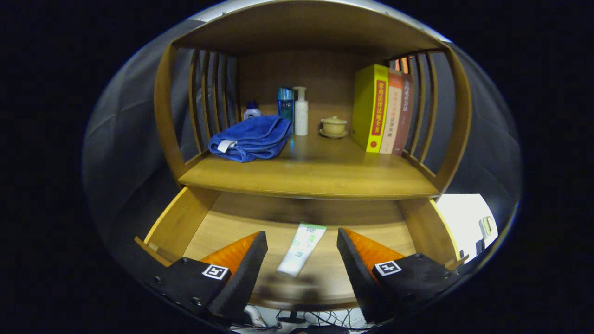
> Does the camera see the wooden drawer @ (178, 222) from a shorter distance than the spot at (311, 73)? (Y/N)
Y
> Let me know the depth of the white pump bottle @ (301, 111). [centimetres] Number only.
47.0
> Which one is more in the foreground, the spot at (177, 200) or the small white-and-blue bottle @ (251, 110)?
spot at (177, 200)
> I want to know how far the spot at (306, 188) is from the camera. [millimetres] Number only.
254
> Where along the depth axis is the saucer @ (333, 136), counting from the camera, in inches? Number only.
18.8
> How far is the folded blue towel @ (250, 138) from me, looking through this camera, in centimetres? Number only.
33.2
